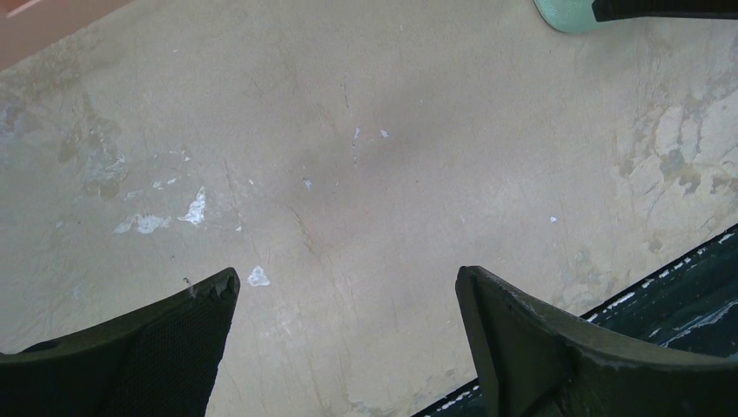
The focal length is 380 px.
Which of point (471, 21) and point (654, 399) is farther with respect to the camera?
point (471, 21)

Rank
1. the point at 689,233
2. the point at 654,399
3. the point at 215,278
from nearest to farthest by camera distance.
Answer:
the point at 654,399 < the point at 215,278 < the point at 689,233

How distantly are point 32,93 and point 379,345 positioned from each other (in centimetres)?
31.8

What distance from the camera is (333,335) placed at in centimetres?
31.3

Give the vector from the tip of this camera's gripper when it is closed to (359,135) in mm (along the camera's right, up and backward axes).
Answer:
(-4, 85, -144)

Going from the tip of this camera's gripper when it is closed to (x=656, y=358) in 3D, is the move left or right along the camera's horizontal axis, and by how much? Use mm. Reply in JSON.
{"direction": "right", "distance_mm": 55}

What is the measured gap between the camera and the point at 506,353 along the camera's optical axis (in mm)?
113

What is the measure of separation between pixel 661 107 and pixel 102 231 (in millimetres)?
469

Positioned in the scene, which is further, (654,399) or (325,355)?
(325,355)

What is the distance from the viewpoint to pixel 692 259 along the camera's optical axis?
34.6 centimetres

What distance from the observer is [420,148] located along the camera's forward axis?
300 mm

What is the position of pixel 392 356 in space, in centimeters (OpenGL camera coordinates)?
(1.5, -12.5, -32.3)

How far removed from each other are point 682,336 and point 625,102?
22.8cm

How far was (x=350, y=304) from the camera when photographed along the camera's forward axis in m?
0.311

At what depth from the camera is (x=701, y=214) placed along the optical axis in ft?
1.126

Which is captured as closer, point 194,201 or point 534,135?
point 194,201

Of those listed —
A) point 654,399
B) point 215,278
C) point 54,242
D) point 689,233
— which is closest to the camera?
point 654,399

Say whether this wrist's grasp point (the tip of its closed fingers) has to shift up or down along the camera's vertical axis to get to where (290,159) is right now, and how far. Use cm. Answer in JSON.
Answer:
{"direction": "up", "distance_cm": 6.5}

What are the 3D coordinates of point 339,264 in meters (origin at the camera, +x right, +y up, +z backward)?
(-0.028, -0.043, -0.305)

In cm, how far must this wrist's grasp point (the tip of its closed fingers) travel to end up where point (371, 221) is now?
15.6

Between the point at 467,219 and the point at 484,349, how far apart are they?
191mm

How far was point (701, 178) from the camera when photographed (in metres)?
0.338

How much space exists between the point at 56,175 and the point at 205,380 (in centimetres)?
24.4

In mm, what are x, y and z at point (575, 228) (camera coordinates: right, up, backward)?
(177, -15, -328)

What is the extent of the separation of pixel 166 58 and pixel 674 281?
0.471 meters

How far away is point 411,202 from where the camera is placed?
30.5 cm

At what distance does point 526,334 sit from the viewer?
0.097 m
